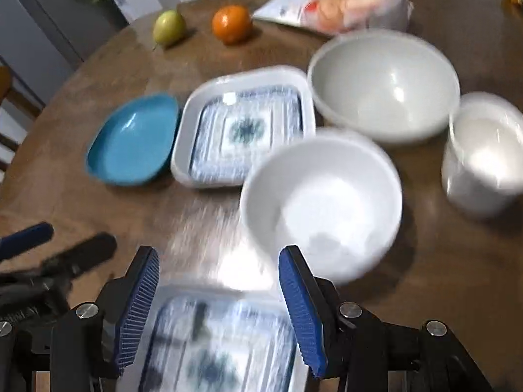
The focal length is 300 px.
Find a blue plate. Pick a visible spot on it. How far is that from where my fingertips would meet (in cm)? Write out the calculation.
Where the fingertips would meet: at (222, 258), depth ≈ 12.9 cm
Blue plate: at (128, 152), depth ≈ 36.6 cm
Forward = object depth − fingertip depth = 36.6 − 12.9 = 23.7 cm
Right of the fingertips ≈ -11.5 cm
Down from the fingertips ≈ -6.5 cm
Straight-line distance = √(forward² + right² + down²) = √(23.7² + (-11.5)² + (-6.5)²) = 27.1 cm
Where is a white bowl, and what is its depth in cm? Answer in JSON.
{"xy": [390, 87], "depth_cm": 26.8}
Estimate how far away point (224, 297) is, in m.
0.230
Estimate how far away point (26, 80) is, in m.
1.245
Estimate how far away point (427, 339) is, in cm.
6.0
